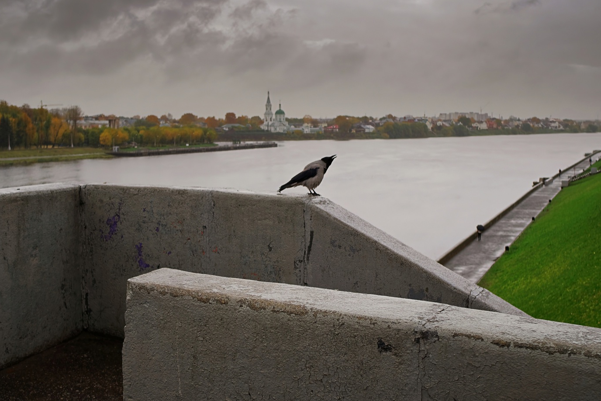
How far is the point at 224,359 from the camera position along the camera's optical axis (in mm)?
2607

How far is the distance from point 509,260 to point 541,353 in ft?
89.1

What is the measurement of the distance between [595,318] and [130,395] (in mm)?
15097

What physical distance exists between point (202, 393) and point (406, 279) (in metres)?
2.32

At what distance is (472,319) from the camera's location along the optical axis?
2238 millimetres

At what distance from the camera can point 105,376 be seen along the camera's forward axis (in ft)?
16.7

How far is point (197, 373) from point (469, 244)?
33487 mm

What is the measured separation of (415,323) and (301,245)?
2.79 meters

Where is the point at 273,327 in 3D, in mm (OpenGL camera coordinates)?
(-119, -574, -2466)

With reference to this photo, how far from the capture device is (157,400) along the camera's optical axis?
2.81 metres

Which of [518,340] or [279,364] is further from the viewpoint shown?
[279,364]

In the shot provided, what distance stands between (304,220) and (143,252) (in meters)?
1.85

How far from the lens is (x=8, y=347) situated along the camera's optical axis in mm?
5173

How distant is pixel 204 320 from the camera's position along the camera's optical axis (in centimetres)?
263

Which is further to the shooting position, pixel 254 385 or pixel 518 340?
pixel 254 385

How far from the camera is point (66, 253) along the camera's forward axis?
19.0ft

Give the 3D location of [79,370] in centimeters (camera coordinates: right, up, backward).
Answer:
(-207, -160, -520)

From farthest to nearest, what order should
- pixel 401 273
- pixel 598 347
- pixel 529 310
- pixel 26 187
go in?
pixel 529 310
pixel 26 187
pixel 401 273
pixel 598 347

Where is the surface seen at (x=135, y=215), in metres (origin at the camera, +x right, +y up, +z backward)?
(-1.70, -0.15, -5.69)

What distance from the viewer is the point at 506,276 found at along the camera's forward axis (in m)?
23.9

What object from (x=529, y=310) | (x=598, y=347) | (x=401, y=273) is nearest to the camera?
(x=598, y=347)

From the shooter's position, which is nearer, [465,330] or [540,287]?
[465,330]

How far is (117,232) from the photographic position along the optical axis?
19.0 feet
